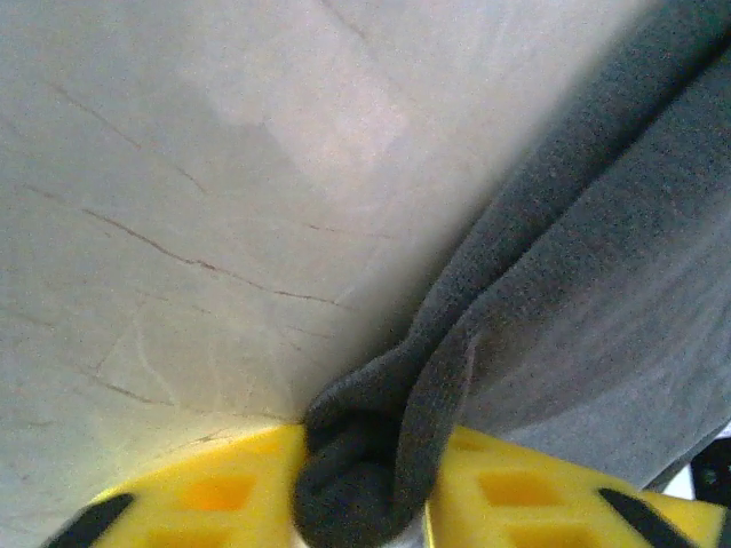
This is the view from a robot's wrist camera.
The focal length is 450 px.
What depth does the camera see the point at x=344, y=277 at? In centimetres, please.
Close to 7.4 centimetres.
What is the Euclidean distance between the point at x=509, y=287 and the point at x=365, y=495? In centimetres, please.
Straight line: 4.2 centimetres.
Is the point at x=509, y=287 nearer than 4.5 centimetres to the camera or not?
No.
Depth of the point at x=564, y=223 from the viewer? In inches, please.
The depth is 3.1 inches.
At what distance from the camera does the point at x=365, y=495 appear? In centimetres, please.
About 7.2 centimetres.
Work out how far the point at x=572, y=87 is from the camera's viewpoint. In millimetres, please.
It's about 72 millimetres away.
